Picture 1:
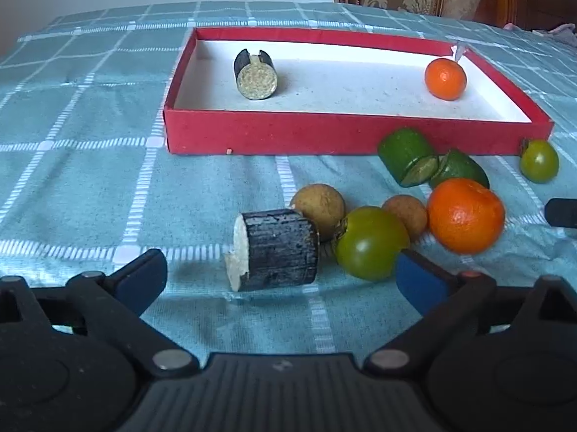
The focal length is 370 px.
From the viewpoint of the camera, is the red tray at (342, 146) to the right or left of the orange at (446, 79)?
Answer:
left
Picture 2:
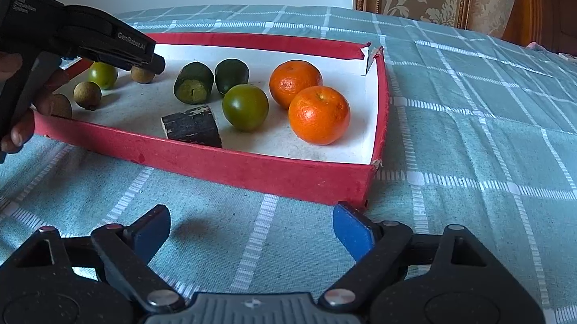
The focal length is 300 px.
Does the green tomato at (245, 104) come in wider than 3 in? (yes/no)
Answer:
no
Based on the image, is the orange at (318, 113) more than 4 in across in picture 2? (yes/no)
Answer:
no
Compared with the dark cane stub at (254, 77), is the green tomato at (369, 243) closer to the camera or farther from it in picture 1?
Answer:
closer
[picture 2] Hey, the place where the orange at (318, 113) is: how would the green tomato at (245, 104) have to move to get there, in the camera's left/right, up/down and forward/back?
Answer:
right: 2.0 in, down: 0.3 in, back: 0.8 in
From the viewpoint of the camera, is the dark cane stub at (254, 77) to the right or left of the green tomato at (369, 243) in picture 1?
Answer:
left
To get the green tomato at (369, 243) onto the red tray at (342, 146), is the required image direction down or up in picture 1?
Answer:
up
